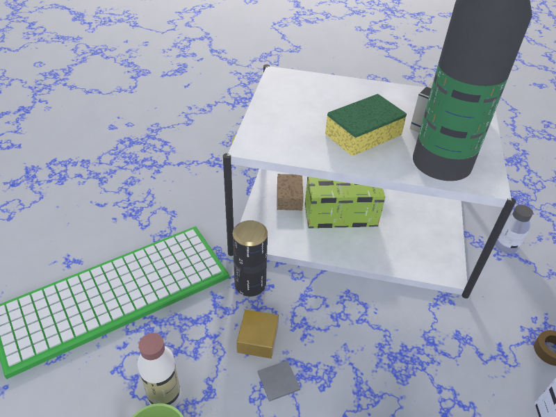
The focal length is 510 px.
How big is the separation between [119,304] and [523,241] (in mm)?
732

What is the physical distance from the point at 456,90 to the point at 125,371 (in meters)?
0.60

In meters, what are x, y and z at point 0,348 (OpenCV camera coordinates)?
(-0.407, 0.205, 0.754)

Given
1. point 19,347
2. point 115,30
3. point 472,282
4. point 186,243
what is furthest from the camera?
point 115,30

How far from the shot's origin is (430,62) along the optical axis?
4.719 ft

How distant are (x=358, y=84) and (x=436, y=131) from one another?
0.858 ft

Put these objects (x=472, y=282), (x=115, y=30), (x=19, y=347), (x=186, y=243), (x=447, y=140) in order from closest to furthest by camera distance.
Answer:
(x=447, y=140), (x=19, y=347), (x=472, y=282), (x=186, y=243), (x=115, y=30)

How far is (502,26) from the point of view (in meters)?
0.58

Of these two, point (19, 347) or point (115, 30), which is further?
point (115, 30)

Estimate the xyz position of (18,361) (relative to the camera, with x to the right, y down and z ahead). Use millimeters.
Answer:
(-372, 219, 737)

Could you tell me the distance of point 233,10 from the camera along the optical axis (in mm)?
1640

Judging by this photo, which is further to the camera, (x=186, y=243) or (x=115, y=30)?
(x=115, y=30)

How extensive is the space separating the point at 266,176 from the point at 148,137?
0.30m

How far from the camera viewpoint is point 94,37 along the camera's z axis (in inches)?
58.07

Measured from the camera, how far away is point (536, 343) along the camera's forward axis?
796 mm

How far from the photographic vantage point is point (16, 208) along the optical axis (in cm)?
97.7

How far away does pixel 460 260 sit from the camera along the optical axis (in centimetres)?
90.3

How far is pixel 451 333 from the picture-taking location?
81.4 centimetres

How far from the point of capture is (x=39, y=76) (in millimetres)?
1318

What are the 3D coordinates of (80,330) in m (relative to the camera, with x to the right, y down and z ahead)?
(-0.298, 0.184, 0.776)

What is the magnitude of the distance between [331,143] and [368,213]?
0.19m

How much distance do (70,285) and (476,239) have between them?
722 mm
